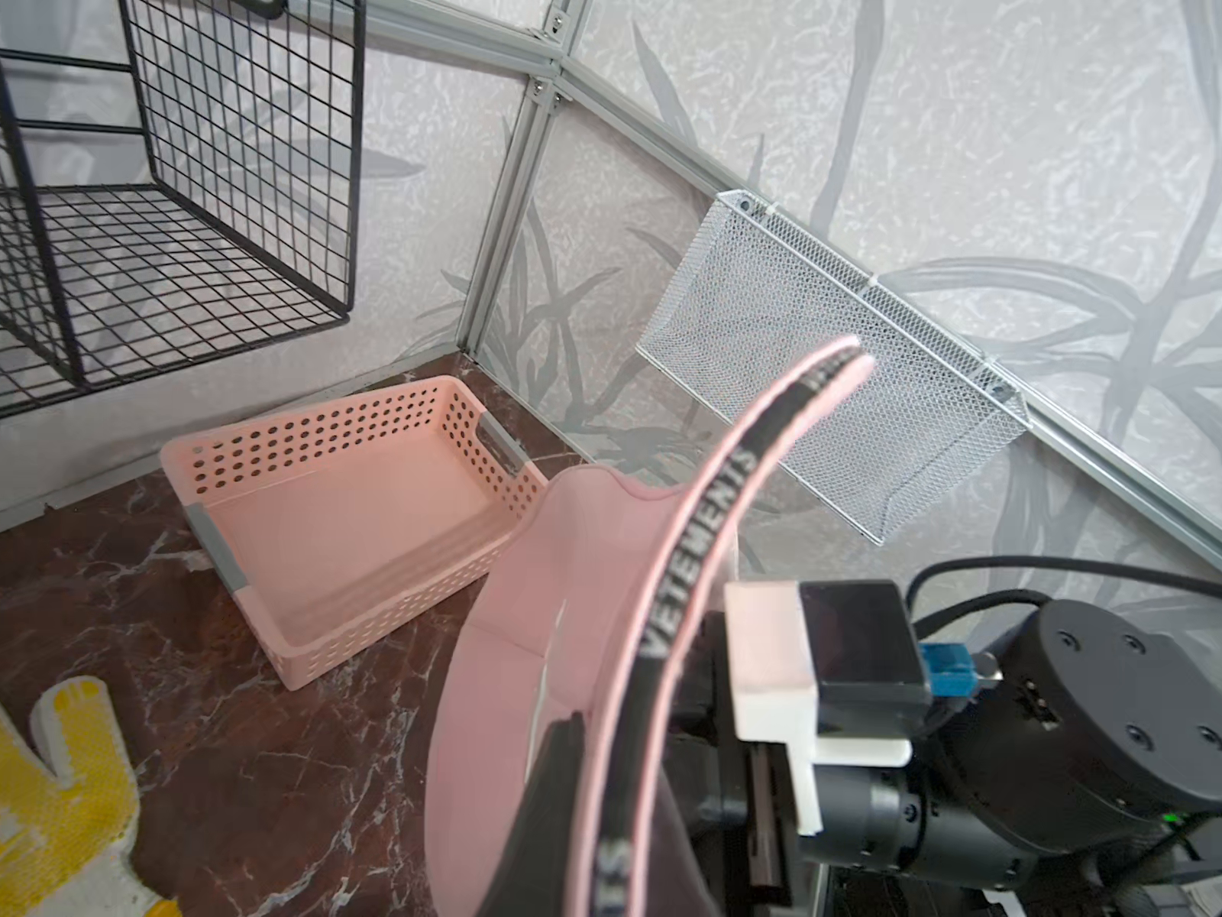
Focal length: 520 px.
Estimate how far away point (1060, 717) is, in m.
0.150
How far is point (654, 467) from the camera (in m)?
0.796
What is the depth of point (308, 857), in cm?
35.5
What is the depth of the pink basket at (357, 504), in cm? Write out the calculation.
Actual span ≈ 30.5 cm
Edges: (219, 574), (487, 413)
Apparent span = √((487 − 219)² + (574 − 413)²) = 313 px
Depth = focal length × actual span / apparent span = 520 × 30.5 / 313 = 50.7 cm
